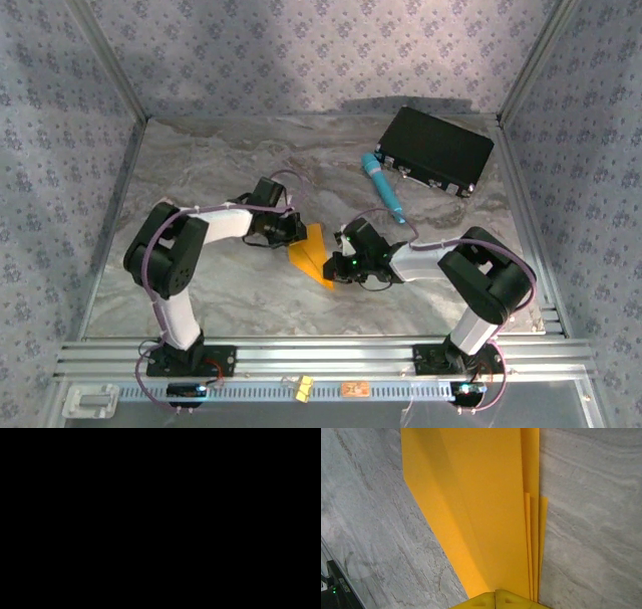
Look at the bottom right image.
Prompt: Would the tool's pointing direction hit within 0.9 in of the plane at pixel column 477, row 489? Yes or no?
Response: No

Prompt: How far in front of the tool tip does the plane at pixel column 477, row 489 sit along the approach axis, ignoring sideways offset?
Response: About 0.7 in

